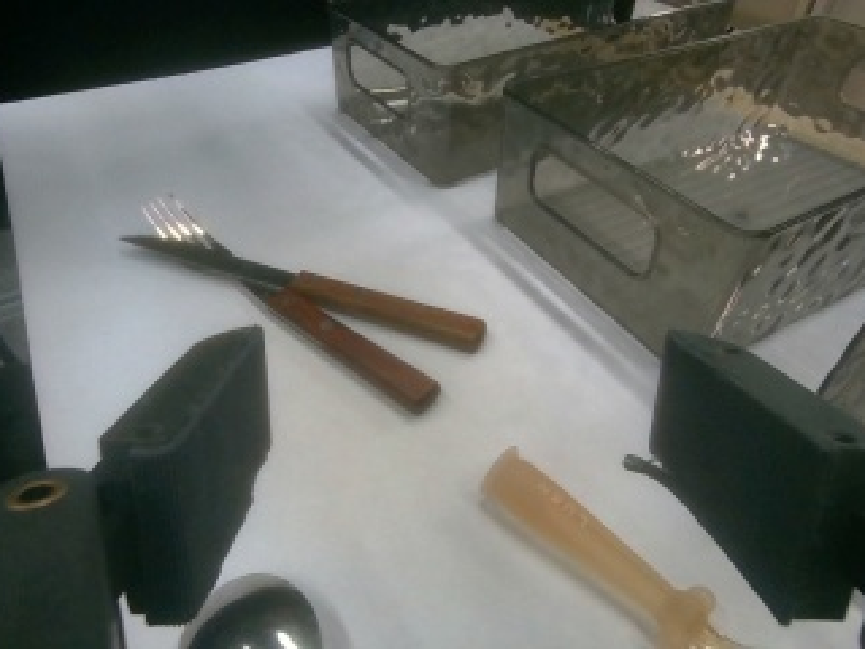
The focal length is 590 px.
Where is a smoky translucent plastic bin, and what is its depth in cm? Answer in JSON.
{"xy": [739, 169], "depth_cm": 38.7}
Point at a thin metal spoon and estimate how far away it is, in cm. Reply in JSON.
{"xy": [263, 617], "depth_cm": 17.3}
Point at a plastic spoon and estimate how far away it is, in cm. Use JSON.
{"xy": [541, 507], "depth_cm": 19.7}
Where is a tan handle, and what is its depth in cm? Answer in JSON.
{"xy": [450, 328], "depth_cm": 26.7}
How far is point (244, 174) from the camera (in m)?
0.388
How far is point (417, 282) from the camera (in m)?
0.306
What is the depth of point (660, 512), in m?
0.211
